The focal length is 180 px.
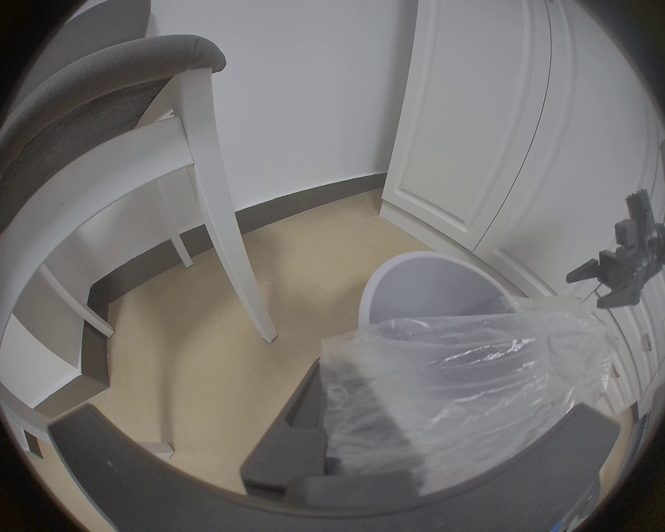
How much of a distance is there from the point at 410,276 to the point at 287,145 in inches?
21.94

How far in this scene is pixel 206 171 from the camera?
0.382ft

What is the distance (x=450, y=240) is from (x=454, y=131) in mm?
352

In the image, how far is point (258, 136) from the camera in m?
0.431

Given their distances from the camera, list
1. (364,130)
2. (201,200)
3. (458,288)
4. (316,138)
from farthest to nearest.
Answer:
(364,130), (316,138), (458,288), (201,200)

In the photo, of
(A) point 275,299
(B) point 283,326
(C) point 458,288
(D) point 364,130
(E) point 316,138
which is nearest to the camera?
(C) point 458,288

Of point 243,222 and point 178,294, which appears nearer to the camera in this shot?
point 178,294

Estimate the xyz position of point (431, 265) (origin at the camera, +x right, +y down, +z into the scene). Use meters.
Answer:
(0.138, -0.002, 0.229)

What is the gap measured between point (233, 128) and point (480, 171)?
0.691 m

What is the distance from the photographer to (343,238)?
0.627 meters

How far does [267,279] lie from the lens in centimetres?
47.2

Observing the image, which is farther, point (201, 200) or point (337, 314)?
point (337, 314)

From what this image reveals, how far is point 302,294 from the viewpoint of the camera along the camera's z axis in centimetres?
44.9

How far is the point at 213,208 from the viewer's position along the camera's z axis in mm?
139

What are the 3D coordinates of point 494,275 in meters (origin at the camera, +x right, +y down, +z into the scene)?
(0.539, 0.030, 0.465)

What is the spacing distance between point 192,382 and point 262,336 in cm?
18.3

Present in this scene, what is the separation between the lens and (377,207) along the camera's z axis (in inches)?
32.32

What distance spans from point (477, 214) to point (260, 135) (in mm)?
689

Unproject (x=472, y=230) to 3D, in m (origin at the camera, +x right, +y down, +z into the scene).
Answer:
(0.444, -0.115, 0.469)

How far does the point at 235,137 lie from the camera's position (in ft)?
1.275

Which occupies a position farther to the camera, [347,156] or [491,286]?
[347,156]

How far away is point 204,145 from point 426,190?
2.043ft

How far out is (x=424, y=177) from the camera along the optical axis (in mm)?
520
